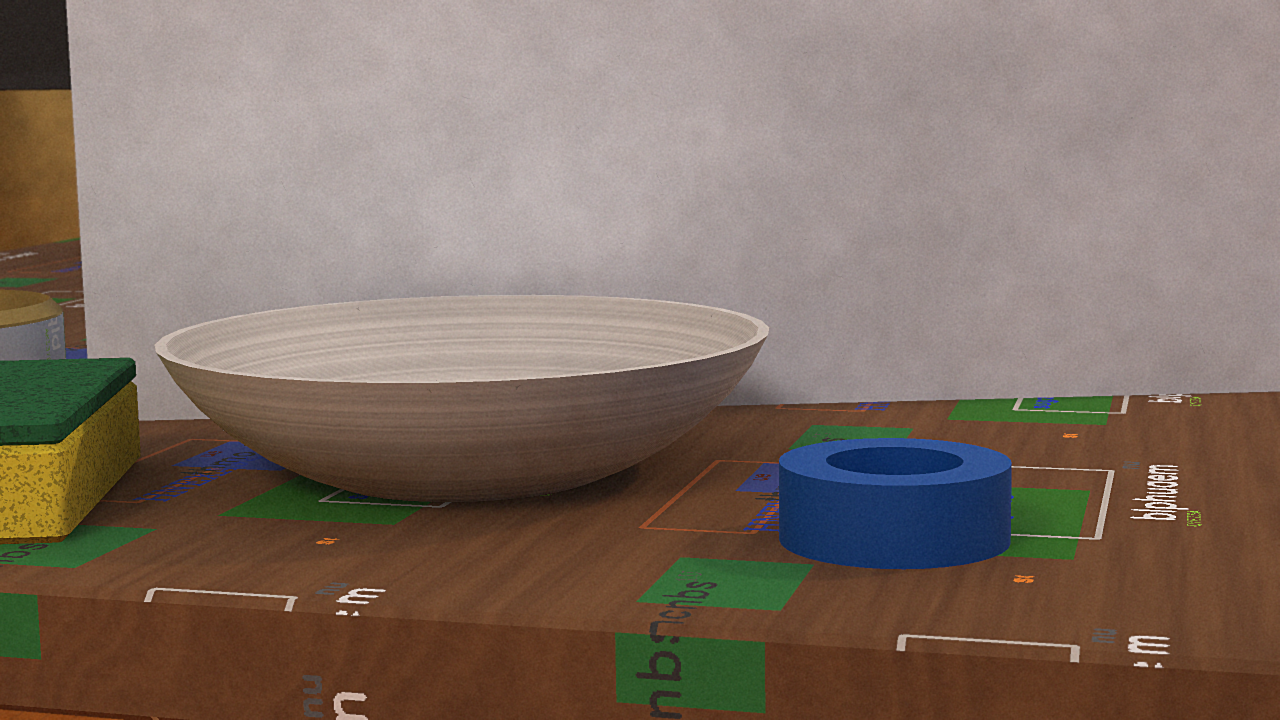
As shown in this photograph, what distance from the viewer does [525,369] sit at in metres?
0.616

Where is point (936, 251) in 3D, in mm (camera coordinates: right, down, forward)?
(96, -35, 646)

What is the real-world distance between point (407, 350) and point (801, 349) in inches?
5.03

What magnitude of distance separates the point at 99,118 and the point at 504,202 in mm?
129

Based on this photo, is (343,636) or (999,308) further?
(999,308)

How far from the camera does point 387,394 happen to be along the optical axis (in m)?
0.470

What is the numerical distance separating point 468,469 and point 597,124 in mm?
177

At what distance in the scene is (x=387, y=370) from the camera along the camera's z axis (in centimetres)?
61.1

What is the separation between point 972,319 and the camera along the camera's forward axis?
0.650m

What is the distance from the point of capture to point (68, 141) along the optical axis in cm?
310.2

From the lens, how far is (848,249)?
0.644m

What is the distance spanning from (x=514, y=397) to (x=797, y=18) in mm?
213

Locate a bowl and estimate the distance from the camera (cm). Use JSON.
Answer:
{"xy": [463, 417], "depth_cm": 47.4}

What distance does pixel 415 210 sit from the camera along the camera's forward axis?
63.4 centimetres

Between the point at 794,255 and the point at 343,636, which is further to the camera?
the point at 794,255

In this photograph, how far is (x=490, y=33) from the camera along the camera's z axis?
0.627m

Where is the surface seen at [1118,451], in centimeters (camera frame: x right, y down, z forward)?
(13.6, 2.6, 56.8)

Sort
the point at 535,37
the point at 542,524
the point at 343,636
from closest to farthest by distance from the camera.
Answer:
the point at 343,636
the point at 542,524
the point at 535,37
